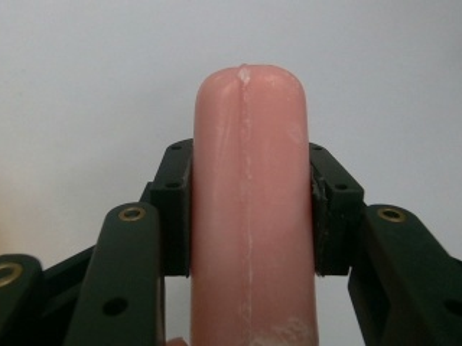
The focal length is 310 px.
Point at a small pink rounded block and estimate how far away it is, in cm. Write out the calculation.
Location: (251, 240)
Opposite edges: (194, 205), (309, 205)
Apparent size = 309 - 194 = 115 px
Physical size ≈ 3.1 cm
Depth = focal length × physical size / apparent size = 310 × 3.1 / 115 = 8.4 cm
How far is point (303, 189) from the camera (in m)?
0.08
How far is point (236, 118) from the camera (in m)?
0.08
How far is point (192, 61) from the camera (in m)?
0.26
